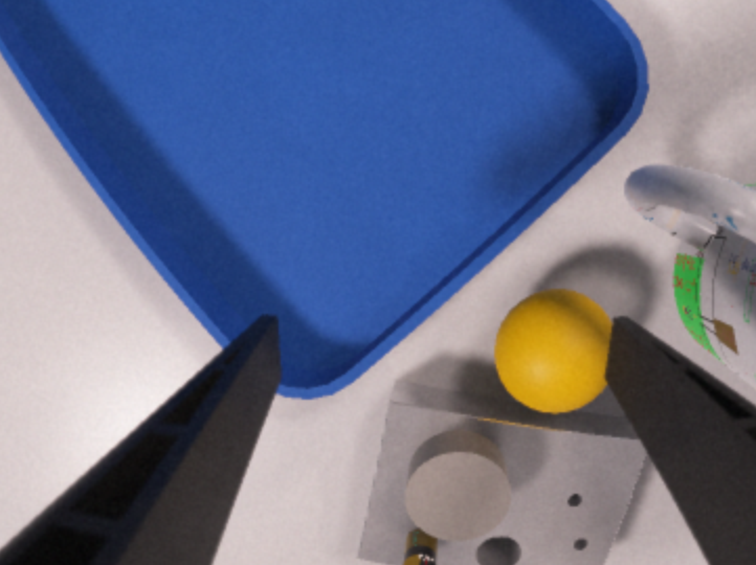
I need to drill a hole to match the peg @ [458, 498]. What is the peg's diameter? ~33 mm
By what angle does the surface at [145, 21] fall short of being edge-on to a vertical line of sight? ~90°
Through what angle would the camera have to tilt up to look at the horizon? ~79°
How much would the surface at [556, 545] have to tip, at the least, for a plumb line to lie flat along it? ~90°
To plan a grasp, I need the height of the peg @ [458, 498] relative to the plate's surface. ~17 mm
